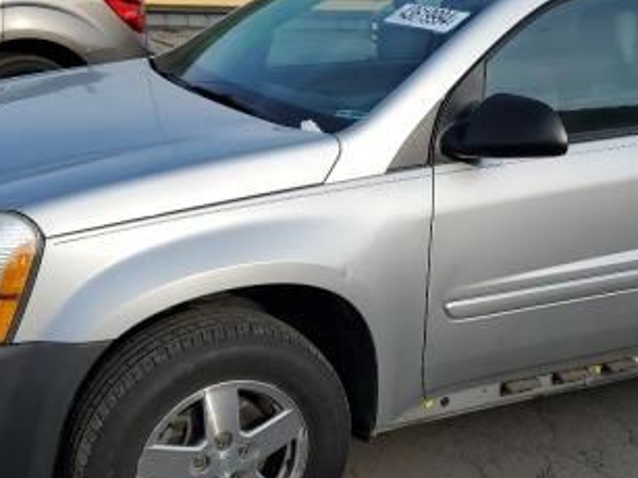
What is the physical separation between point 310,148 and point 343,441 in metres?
0.80

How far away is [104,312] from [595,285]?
60.7 inches

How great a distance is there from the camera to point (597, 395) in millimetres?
4164

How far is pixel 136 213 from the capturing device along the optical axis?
2.68 meters

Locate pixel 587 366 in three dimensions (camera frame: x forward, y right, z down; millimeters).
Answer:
(3532, 874, 417)

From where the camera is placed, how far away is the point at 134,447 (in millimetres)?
2719

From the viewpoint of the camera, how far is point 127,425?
2.69 meters

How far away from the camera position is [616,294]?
11.2 ft

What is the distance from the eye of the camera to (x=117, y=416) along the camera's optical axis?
8.79 feet

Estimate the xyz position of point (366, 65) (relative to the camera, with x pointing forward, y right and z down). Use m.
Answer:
(3.35, 0.15, -0.53)

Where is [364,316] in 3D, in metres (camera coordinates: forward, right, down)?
(2.99, 0.13, 0.21)

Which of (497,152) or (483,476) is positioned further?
(483,476)

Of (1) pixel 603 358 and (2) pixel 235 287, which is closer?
(2) pixel 235 287

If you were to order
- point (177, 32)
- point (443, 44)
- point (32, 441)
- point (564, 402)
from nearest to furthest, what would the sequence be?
point (32, 441) < point (443, 44) < point (564, 402) < point (177, 32)

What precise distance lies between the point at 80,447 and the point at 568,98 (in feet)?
5.74

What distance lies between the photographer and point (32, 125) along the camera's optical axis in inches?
127

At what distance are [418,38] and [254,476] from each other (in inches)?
53.9

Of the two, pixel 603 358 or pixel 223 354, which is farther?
pixel 603 358

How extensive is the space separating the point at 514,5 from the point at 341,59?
0.59 m

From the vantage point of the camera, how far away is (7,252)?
2.59 m

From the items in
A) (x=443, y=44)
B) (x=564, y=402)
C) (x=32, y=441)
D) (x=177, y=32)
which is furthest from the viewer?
(x=177, y=32)

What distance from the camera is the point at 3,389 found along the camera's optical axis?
261 centimetres

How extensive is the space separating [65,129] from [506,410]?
1.90 meters
